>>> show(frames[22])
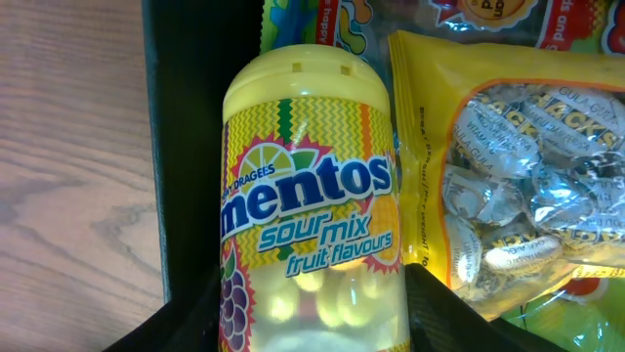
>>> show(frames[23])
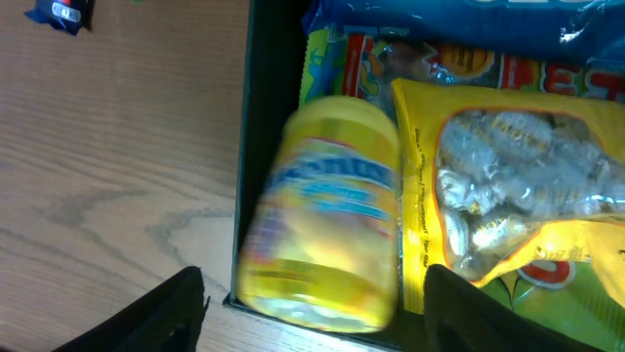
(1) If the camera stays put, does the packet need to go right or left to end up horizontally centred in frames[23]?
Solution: right
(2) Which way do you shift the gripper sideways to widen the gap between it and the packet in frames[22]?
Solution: left
